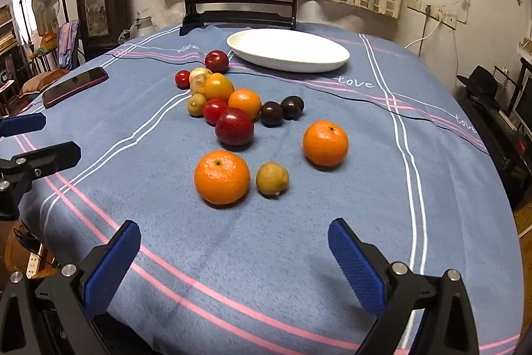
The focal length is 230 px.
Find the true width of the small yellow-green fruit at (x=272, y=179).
~2.8 cm
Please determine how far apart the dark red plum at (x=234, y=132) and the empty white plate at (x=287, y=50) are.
~34.6 cm
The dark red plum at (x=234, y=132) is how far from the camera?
~21.5 cm
